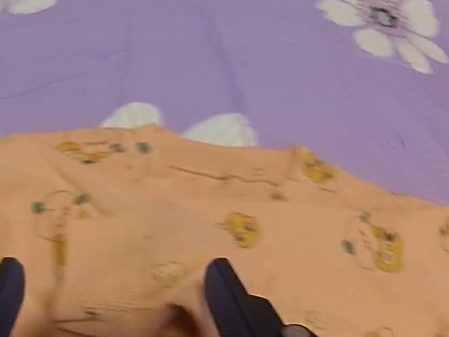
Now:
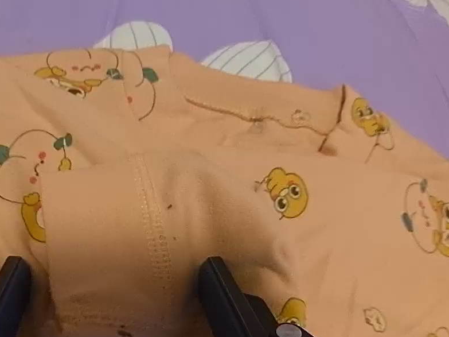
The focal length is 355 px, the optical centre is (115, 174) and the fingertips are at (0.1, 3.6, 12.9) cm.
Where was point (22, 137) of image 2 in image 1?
[51, 195]
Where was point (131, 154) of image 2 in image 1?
[129, 206]
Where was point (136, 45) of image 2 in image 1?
[132, 124]
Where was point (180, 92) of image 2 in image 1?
[165, 160]
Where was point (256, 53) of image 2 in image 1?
[227, 123]
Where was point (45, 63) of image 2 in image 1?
[64, 139]
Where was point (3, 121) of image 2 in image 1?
[37, 184]
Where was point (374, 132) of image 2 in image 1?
[321, 180]
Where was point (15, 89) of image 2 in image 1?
[43, 160]
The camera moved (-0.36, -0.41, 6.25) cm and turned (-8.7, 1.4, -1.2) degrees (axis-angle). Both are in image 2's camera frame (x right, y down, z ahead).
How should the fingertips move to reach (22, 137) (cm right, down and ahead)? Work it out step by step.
Same point in image 1: (51, 195)
Lens distortion: too large to triangulate
Depth by eye ≈ 14.5 cm
Right of the camera = (x − centre x) × depth / focal length = (22 − 115) × 14.5 / 355 = -3.8 cm
Down from the camera = (y − centre y) × depth / focal length = (137 − 174) × 14.5 / 355 = -1.5 cm
Offset = (right, down, depth) − fingertips = (-3.8, -1.5, 14.5) − (0.1, 3.6, 12.9) = (-3.9, -5.1, 1.6) cm
Between the fingers? no
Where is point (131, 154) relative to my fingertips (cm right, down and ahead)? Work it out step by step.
Same point in image 1: (129, 206)
Lens distortion: small
With the camera's turn undone = (129, 206) rotated by (8.7, -1.4, 1.2) degrees = (120, 152)
Shift in x = 120 − 131 = -11 px
Pixels from centre = 120 − 115 = 5 px
Depth = (focal length × move right − pixels from centre × move ahead) / shift = (355 × (-0.36) − 5 × 6.25) / (-11) = (-127.8 − 31.25) / (-11) = -159.05 / (-11) = 14.5 cm
Right of the camera = (x − centre x) × depth / focal length = (131 − 115) × 14.5 / 355 = 0.7 cm
Down from the camera = (y − centre y) × depth / focal length = (154 − 174) × 14.5 / 355 = -0.8 cm
Offset = (right, down, depth) − fingertips = (0.7, -0.8, 14.5) − (0.1, 3.6, 12.9) = (0.6, -4.4, 1.6) cm
Between the fingers? no
